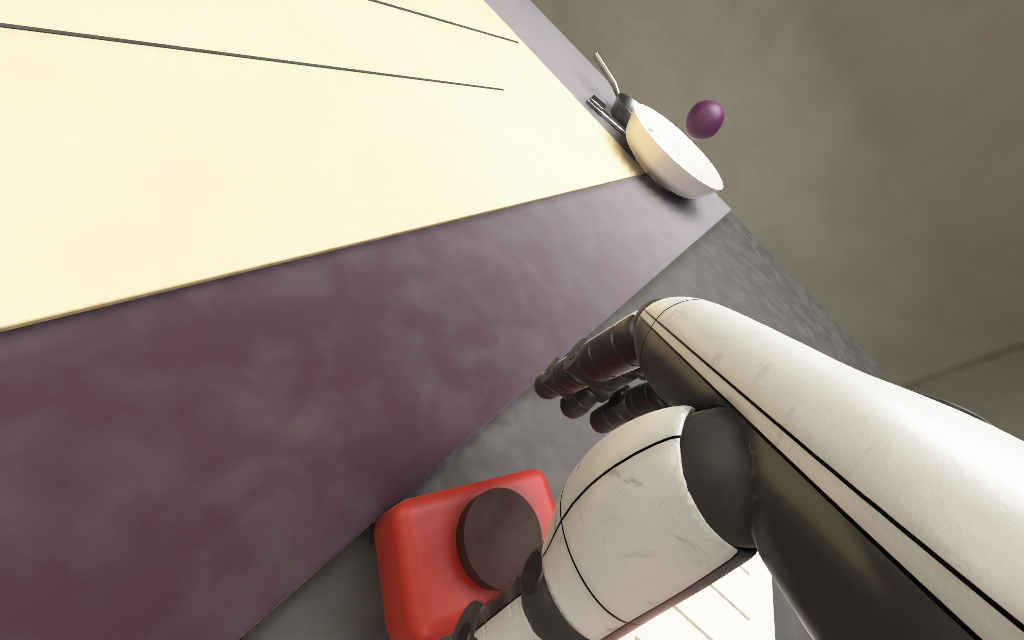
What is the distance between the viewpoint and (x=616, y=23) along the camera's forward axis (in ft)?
10.698

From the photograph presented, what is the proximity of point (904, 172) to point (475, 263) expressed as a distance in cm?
350.5

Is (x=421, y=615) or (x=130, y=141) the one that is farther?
(x=130, y=141)

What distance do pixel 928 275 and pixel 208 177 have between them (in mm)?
3929

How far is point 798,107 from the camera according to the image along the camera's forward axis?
9.175 ft

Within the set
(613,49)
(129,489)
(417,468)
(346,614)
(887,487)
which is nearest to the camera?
(887,487)

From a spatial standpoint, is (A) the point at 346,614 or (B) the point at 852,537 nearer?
(B) the point at 852,537

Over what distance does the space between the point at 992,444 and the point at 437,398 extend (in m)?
0.328

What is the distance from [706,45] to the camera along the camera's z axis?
297.2 cm

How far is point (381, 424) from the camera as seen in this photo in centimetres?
31.4

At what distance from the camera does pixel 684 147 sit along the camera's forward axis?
1.171 metres

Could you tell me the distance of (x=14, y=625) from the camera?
0.582ft

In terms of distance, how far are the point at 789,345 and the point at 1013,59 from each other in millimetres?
3751

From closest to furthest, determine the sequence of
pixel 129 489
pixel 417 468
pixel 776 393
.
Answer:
1. pixel 776 393
2. pixel 129 489
3. pixel 417 468

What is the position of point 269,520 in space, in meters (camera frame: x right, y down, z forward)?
(-0.150, 0.124, 0.245)

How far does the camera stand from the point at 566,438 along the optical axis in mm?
431

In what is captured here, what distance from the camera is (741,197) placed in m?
3.184

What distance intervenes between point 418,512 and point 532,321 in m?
0.271

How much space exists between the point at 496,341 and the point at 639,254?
440 millimetres

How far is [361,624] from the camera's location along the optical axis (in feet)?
0.836

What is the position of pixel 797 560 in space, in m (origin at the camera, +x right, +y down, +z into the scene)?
(0.050, 0.043, 0.070)

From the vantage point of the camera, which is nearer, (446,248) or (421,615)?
(421,615)

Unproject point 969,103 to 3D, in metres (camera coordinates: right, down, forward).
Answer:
(2.725, -1.290, 2.352)
